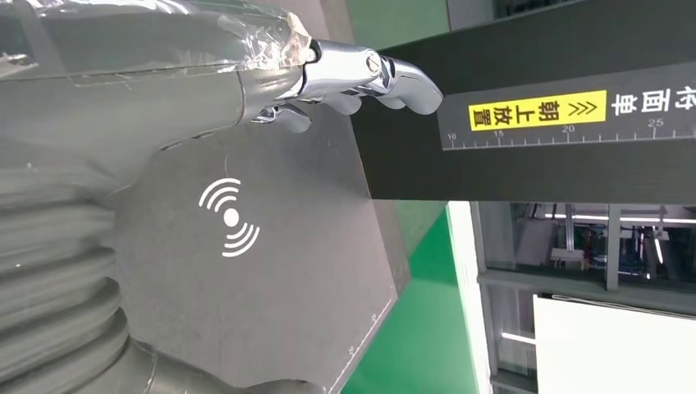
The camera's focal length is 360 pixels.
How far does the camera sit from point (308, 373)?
The camera's distance to point (308, 373) comes out to 0.301 metres.
